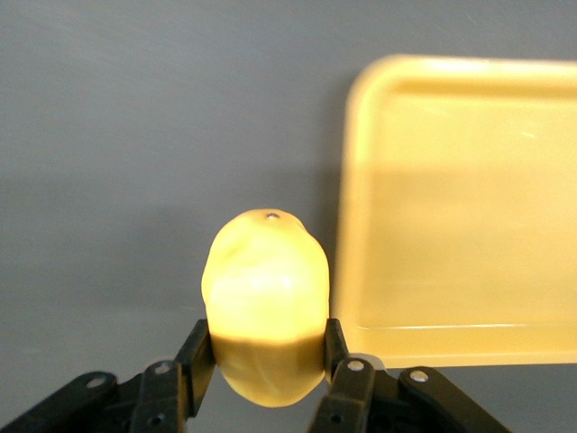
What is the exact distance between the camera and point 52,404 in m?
0.10

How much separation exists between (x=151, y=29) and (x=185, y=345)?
22.9cm

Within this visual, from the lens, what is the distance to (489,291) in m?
0.34

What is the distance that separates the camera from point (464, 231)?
315 millimetres

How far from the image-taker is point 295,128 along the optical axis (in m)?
0.28

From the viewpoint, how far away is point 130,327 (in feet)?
1.07

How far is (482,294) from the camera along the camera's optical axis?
1.109ft

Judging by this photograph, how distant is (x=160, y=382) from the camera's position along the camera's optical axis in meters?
0.11

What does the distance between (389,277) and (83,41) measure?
1.015 feet

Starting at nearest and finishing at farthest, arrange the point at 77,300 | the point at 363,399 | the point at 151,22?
the point at 363,399
the point at 151,22
the point at 77,300

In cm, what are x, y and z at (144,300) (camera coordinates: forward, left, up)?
(31.9, 13.4, -7.4)

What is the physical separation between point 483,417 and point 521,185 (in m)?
0.28

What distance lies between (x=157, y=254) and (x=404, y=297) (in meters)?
0.23

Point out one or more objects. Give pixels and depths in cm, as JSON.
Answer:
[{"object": "potato", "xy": [267, 302], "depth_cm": 13.4}]

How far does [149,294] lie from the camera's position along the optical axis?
0.32 m

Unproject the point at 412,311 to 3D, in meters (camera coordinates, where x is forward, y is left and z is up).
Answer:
(0.334, -0.116, -0.088)

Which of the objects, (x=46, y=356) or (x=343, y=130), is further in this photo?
(x=46, y=356)

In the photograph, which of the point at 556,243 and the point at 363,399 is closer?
the point at 363,399
